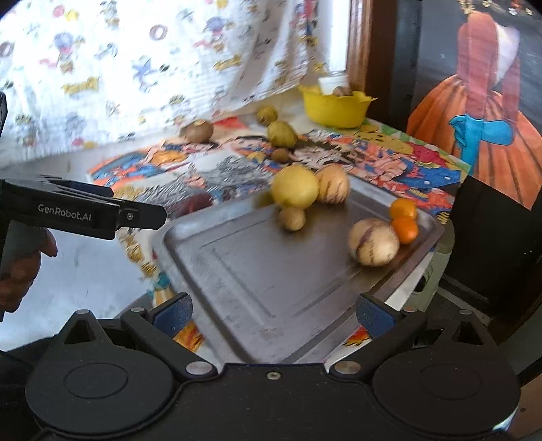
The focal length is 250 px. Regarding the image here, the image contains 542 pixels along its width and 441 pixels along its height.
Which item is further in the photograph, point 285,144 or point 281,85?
point 281,85

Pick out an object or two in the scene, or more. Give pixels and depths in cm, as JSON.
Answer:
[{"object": "steel tray", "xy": [271, 278], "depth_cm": 22.4}, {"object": "big yellow fruit", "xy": [294, 186], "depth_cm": 28.0}, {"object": "round striped fruit", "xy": [373, 242], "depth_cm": 21.5}, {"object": "striped melon", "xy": [333, 185], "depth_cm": 30.4}, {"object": "small brown fruit", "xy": [291, 217], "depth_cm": 27.0}]

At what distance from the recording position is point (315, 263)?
0.241 meters

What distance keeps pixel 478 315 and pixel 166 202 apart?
4.176ft

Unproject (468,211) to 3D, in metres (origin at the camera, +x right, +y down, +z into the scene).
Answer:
(0.756, -0.090, 0.774)

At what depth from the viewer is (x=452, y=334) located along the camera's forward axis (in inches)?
2.43

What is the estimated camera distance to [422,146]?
58.6 centimetres

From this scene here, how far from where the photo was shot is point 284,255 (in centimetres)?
24.8

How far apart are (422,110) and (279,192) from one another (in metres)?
0.815

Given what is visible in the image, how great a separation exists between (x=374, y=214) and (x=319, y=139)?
307mm

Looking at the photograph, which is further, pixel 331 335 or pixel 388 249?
pixel 388 249

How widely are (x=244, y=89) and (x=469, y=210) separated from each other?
89.8cm

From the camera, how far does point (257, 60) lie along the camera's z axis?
0.518 m

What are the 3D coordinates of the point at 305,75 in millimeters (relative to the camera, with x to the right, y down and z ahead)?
(92, -465, 636)

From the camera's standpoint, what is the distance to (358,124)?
62.5 cm

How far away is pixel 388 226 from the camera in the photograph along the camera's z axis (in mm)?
222

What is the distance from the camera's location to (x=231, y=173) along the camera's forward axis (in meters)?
0.382

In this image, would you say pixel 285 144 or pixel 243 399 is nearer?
pixel 243 399
